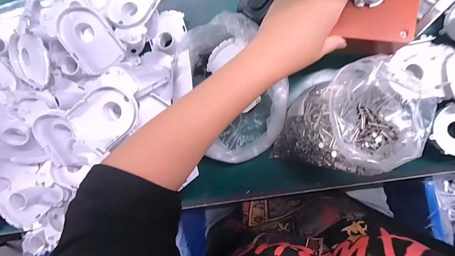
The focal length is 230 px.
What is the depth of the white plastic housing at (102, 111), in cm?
27.4
